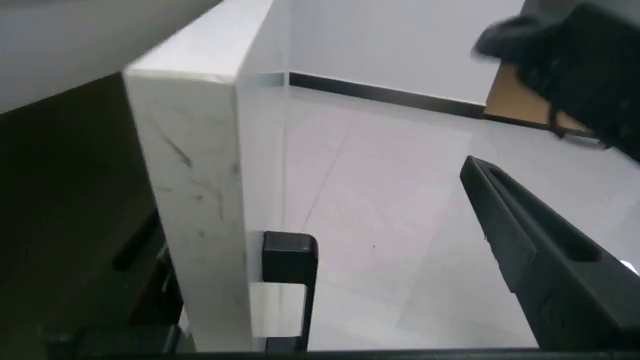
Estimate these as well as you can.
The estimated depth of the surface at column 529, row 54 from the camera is 0.177 metres.
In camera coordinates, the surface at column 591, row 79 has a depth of 0.166 metres.
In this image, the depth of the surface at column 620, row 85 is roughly 0.159 metres.
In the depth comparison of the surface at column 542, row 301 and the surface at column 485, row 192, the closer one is the surface at column 542, row 301.
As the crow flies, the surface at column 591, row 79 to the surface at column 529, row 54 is 0.032 metres.
